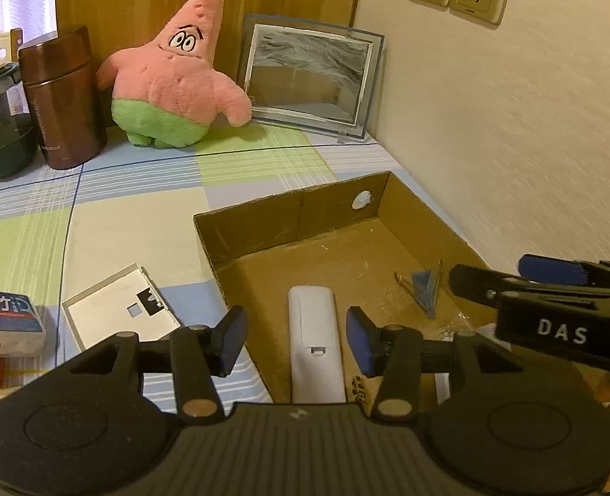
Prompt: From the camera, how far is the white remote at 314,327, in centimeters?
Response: 25.3 centimeters

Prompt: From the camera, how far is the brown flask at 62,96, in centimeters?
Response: 31.2 centimeters

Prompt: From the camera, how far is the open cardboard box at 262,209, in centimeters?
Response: 28.4 centimeters

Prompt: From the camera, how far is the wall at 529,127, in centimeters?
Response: 26.9 centimeters

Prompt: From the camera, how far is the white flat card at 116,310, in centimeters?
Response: 25.2 centimeters

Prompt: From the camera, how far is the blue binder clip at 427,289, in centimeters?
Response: 31.2 centimeters

